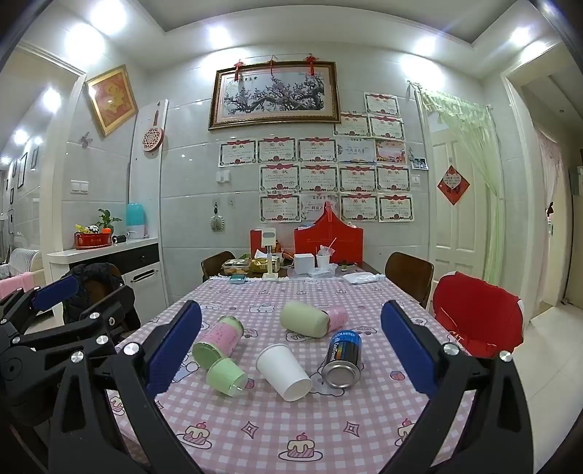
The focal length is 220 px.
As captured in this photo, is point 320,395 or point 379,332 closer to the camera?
point 320,395

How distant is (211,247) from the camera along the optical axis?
157.0 cm

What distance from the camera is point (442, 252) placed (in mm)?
2102

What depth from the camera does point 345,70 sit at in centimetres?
138.4

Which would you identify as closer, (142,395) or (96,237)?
(142,395)

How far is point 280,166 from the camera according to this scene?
149.3cm

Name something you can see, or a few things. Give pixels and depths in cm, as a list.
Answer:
- pink checked tablecloth (291, 430): 23.1 cm
- small green cup (226, 375): 29.6 cm
- white paper cup (283, 372): 30.8 cm
- blue can (341, 355): 32.8 cm

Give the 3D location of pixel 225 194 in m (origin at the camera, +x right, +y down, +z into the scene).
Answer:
(-0.457, -0.305, 1.531)

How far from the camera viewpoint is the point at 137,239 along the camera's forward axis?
1.433 meters

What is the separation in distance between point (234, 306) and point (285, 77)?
5.303 feet

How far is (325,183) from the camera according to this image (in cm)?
148.5

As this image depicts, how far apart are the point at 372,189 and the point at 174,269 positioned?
1.602 m

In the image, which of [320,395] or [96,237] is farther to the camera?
[96,237]

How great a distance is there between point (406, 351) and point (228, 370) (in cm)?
31.4

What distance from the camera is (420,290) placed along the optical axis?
2.703ft

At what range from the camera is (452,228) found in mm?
1976

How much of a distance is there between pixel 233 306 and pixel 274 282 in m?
0.306

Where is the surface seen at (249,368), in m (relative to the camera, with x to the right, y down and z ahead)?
(-0.080, 0.256, 0.387)
